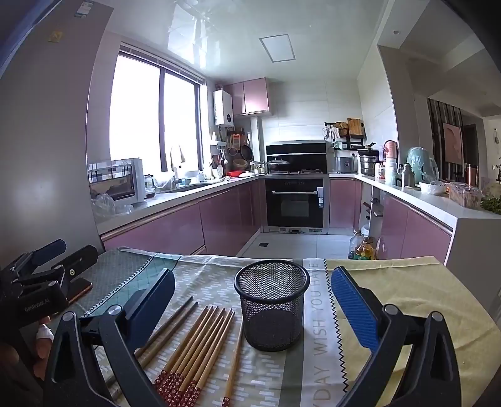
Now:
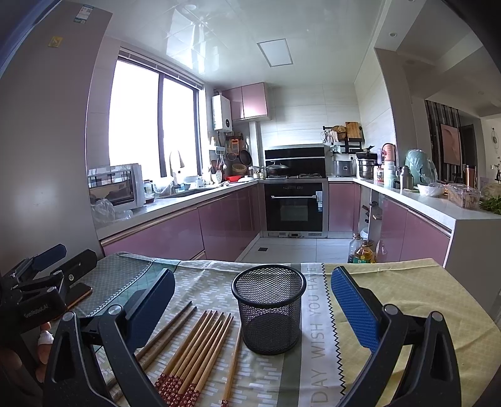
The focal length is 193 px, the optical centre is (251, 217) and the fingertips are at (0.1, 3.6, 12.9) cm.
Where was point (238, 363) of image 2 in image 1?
[240, 360]
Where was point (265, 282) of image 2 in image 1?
[267, 278]
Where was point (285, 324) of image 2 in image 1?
[288, 320]
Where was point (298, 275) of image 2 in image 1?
[301, 270]
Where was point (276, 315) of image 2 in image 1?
[279, 311]
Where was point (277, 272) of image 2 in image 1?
[280, 267]
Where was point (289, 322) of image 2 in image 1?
[291, 318]
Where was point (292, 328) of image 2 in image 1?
[295, 325]
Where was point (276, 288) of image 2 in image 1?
[278, 284]
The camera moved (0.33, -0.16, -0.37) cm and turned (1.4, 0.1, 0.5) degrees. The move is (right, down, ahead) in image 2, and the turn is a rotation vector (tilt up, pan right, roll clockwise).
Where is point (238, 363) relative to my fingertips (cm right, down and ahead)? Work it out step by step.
Match in image 1: (240, 360)
Lens distortion: too large to triangulate
Estimated depth ≈ 19.2 cm
Right of the camera ≈ -1.6 cm
Down from the camera ≈ 18.6 cm
Offset = (right, down, depth) − fingertips = (-1.6, 18.6, 19.2) − (0.1, 3.6, 12.9) = (-1.7, 15.0, 6.3) cm
If I closed now, would that point be between the fingertips? no
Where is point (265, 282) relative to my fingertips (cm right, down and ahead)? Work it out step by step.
Match in image 1: (267, 278)
Lens distortion: small
Corrected for the turn = (267, 278) rotated by (-1.4, -0.1, -0.5) degrees = (267, 283)
Parallax in x = 267 − 265 = 2 px, too small to triangulate
Estimated depth ≈ 24.5 cm
Right of the camera ≈ 1.8 cm
Down from the camera ≈ 8.7 cm
Offset = (right, down, depth) − fingertips = (1.8, 8.7, 24.5) − (0.1, 3.6, 12.9) = (1.7, 5.1, 11.6) cm
If I closed now, would that point be between the fingertips? no
